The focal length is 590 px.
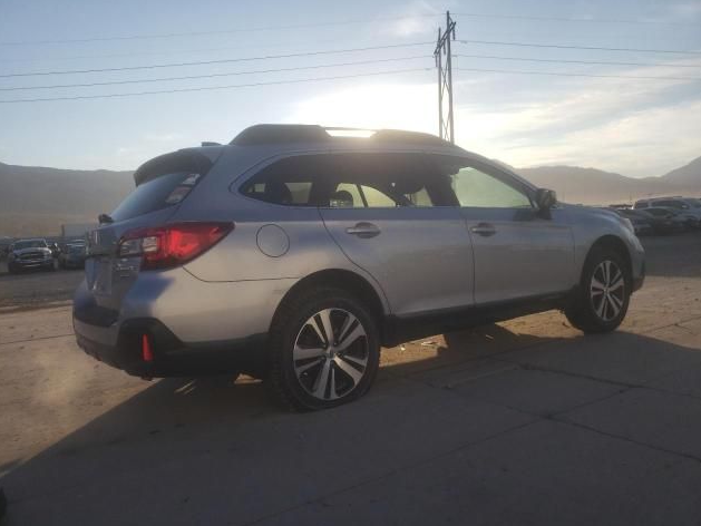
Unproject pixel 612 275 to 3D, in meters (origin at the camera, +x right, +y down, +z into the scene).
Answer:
(2.45, 0.12, 5.51)

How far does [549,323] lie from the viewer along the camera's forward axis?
20.4 feet

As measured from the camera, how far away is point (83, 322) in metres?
3.72

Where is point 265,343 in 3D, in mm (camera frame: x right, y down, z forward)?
(-500, 476, 3482)

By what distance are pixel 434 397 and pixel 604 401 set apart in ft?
3.45

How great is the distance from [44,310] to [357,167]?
8413 millimetres

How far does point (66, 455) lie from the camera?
3.39m

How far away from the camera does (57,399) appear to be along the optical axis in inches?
176

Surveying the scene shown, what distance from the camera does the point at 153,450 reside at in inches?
132

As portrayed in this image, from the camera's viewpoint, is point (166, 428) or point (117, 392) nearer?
point (166, 428)

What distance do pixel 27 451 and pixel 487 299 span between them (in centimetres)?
325

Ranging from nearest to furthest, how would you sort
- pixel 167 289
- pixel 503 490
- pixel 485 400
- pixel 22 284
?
pixel 503 490
pixel 167 289
pixel 485 400
pixel 22 284

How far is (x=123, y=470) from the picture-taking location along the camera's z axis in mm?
3099

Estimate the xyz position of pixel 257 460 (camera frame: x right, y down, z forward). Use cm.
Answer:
(-48, 103, 307)

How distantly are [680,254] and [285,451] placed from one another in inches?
605

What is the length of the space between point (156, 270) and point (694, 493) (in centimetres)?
278

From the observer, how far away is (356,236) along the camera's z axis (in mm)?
3846

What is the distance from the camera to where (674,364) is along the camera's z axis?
4.33 m

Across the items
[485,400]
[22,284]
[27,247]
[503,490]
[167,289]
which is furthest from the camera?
[27,247]

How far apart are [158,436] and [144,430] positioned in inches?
7.0

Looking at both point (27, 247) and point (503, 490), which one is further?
point (27, 247)

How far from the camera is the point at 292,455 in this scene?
311cm

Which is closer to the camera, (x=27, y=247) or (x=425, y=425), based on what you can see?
(x=425, y=425)
